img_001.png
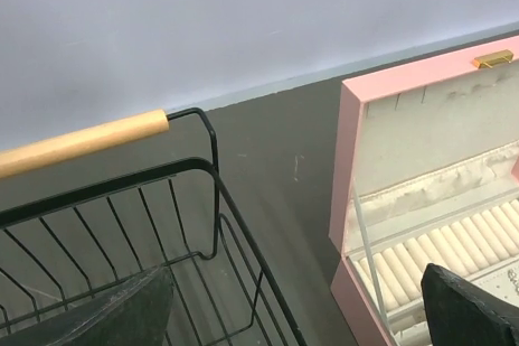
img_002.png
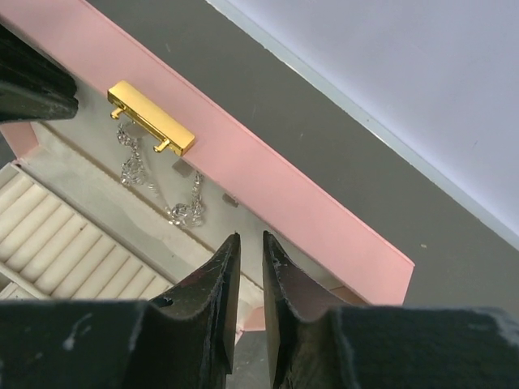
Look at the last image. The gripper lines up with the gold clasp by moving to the left.
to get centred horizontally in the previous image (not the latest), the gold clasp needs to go left.
